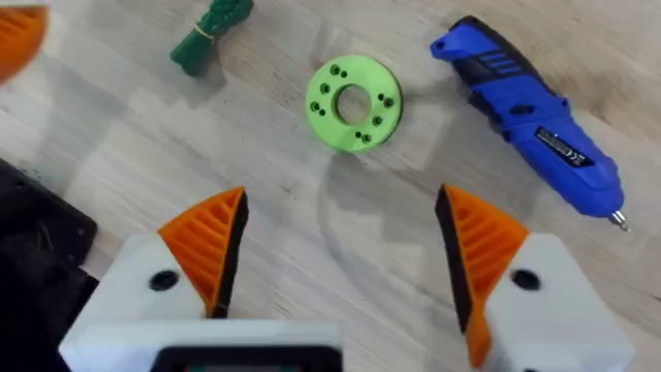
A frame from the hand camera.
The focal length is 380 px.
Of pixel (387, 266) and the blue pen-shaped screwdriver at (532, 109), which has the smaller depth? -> The blue pen-shaped screwdriver at (532, 109)
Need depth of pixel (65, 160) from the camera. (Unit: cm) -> 45.0 cm
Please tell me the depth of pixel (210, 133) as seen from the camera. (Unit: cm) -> 40.6 cm
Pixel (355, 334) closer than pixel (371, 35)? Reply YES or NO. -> NO
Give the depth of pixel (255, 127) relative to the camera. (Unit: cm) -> 39.4 cm
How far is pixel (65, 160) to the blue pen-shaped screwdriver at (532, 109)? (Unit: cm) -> 50.3 cm
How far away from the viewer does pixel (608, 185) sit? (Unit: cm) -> 30.1 cm
